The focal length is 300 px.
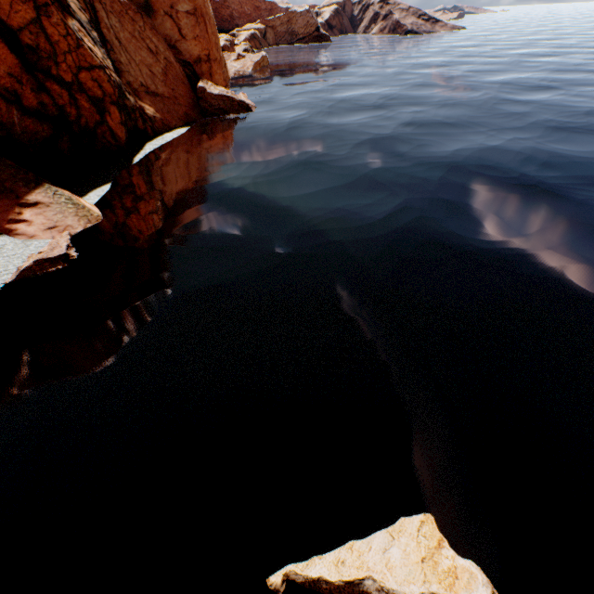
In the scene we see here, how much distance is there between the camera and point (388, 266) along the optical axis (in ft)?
37.8

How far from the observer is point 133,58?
80.6 feet

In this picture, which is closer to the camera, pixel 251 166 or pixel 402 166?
pixel 402 166

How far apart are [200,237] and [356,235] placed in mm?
7120

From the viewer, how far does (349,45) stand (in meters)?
79.9

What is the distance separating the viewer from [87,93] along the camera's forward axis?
19.6 meters

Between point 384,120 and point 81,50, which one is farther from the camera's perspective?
point 384,120

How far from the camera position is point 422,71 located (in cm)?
4359

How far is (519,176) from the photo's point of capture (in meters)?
16.7

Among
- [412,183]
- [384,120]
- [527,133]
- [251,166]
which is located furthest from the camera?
[384,120]

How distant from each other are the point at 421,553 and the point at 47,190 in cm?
2027

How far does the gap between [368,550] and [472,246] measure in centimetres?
1123

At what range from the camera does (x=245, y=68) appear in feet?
174

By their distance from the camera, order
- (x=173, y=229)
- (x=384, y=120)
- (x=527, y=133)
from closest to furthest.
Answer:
(x=173, y=229)
(x=527, y=133)
(x=384, y=120)

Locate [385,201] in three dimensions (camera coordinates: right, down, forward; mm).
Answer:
(4581, -4917, 15352)

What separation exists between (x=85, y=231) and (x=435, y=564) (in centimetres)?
1765

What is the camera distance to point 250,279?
11.4 metres

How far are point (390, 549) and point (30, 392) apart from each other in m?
9.76

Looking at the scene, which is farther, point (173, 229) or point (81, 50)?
point (81, 50)

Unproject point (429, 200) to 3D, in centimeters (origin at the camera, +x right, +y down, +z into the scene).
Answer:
(677, -492, 1520)

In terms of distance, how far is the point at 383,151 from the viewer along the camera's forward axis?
20.5 metres

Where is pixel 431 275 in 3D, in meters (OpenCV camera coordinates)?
(5.00, -0.81, 11.08)

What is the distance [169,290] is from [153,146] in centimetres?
1844
